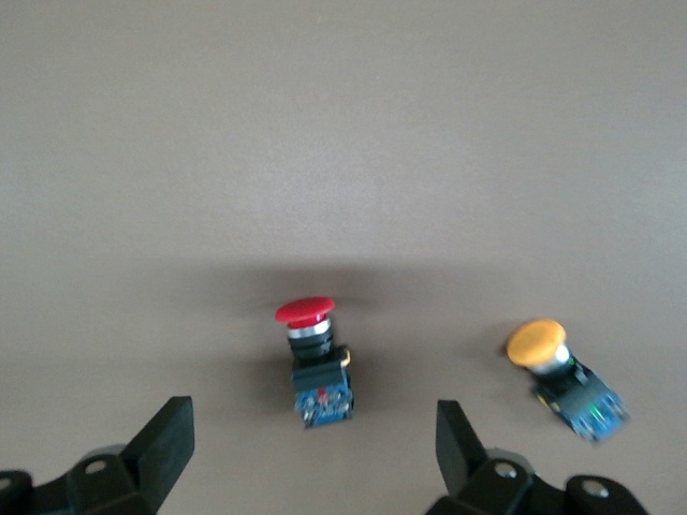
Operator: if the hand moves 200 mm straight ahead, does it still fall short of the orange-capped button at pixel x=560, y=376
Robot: no
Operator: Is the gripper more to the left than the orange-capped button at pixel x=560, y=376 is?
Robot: yes
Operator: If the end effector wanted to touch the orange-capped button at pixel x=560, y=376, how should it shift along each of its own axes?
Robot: right by 151 mm, then down by 28 mm, then forward by 100 mm
